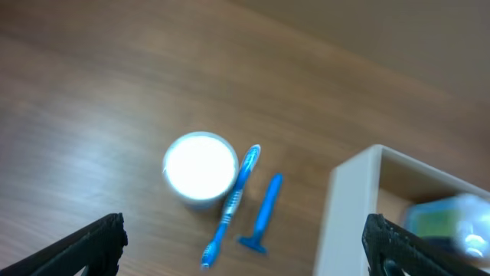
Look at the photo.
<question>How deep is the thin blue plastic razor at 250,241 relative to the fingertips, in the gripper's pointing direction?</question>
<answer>16.5 centimetres</answer>
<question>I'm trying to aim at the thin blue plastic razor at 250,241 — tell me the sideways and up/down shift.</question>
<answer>Right by 0.7 centimetres, down by 19.7 centimetres</answer>
